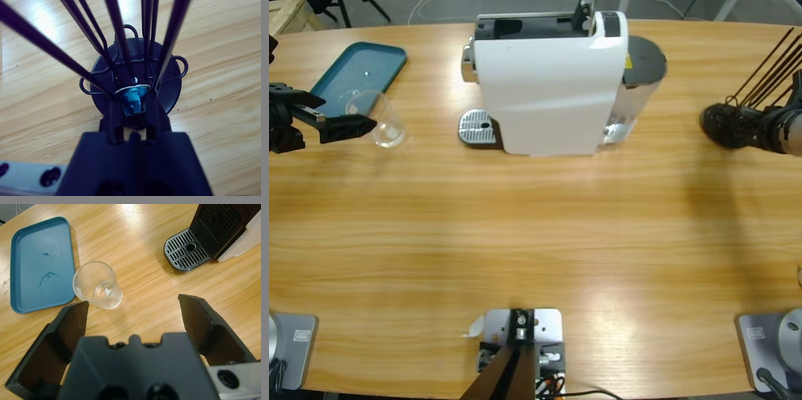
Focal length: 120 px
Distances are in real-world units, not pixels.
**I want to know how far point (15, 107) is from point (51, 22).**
130 mm

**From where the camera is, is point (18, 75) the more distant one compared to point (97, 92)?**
Yes

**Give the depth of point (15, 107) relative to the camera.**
162 mm

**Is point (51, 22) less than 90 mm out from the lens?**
No

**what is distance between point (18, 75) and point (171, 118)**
217 mm

